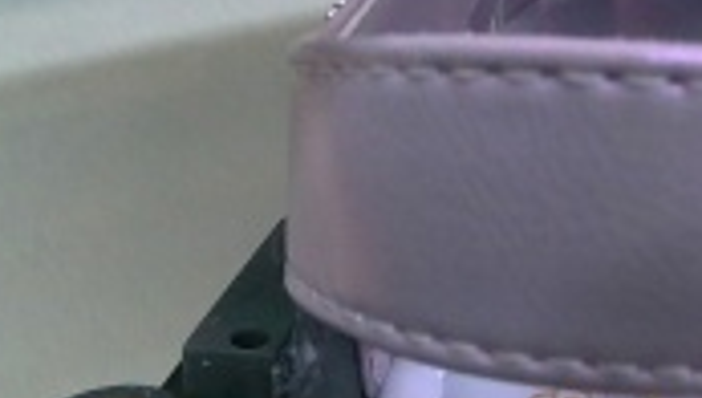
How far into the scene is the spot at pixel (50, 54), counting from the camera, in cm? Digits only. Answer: 24.3
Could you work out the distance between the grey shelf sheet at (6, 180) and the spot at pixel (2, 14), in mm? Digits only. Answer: 69
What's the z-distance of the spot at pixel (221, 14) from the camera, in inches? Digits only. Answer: 9.8
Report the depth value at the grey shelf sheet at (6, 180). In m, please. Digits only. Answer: 0.210
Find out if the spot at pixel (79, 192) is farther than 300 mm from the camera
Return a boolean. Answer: False
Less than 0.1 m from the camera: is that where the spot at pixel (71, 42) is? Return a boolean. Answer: False
